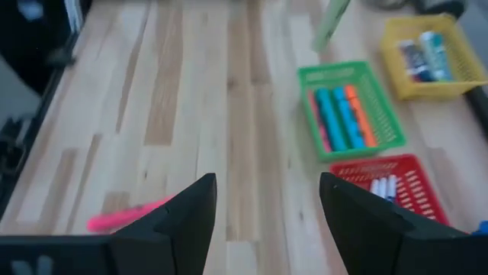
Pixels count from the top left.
sensor-to-blue marker located at (329, 118) distance (centimeters):
37.6
the green basket located at (332, 76) width, estimated (centimeters):
11.8
camera-to-green basket located at (332, 76) distance (centimeters):
39.9
measured distance the yellow basket located at (404, 29) to the blue marker located at (329, 118) (centimeters):
24.1
shallower of the pink highlighter located at (104, 222) and the yellow basket located at (404, 29):
pink highlighter
